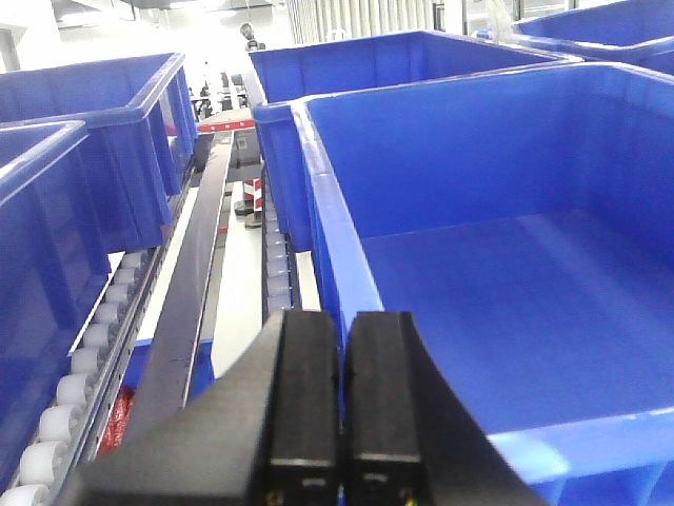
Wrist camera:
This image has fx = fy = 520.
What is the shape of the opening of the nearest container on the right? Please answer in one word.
Rectangular
what is distance of the large blue crate near 506,254 to the camera
Measure in m.
0.523 m.
I'd like the distance from the camera to point 415,164. Measure in m.
0.543 m.
What depth does the camera see point 131,78 at (m)?
0.875 m.
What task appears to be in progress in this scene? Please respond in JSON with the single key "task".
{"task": "handling or sorting items into bins beside a roller track"}
Which is closer to where the photo was taken from, point 202,430 or the dark rail near 195,286?
Point 202,430.
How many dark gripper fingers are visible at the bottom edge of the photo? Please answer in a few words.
Two gripper fingers
